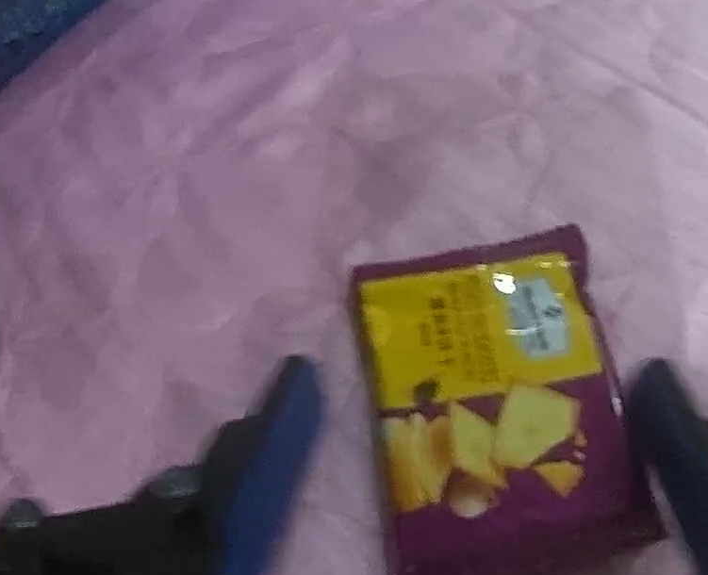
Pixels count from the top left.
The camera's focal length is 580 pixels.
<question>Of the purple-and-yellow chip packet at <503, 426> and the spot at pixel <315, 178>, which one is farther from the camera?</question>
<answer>the spot at pixel <315, 178></answer>
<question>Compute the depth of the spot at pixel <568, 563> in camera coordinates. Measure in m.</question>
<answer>approx. 0.101 m</answer>
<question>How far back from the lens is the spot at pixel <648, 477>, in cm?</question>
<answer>approx. 10.1 cm</answer>
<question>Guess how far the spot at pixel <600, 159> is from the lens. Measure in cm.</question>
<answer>approx. 13.9 cm</answer>
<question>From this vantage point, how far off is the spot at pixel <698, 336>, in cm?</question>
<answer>approx. 11.5 cm</answer>
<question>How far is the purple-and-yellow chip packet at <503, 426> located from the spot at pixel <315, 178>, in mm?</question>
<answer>approx. 80 mm</answer>
